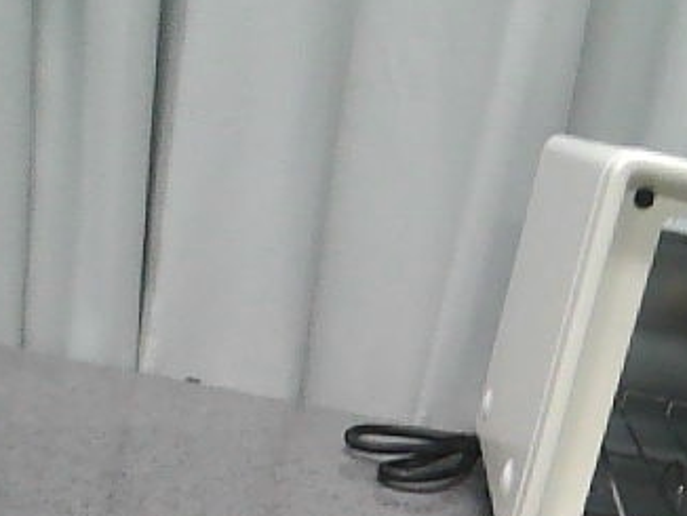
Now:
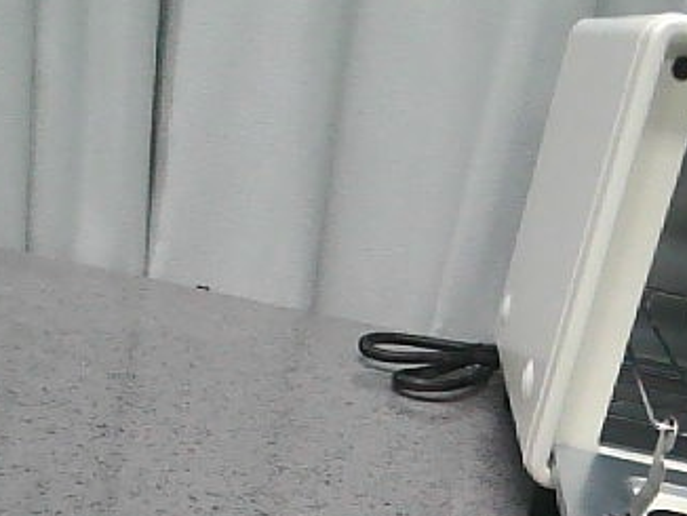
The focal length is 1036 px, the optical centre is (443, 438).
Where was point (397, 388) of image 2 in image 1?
[382, 479]
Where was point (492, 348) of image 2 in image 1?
[474, 439]
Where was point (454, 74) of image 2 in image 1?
[435, 179]
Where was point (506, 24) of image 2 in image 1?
[485, 133]
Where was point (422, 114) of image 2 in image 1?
[405, 216]
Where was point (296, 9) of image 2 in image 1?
[284, 120]
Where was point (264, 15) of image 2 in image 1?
[254, 126]
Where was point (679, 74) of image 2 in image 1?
[641, 204]
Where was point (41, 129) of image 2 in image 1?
[38, 232]
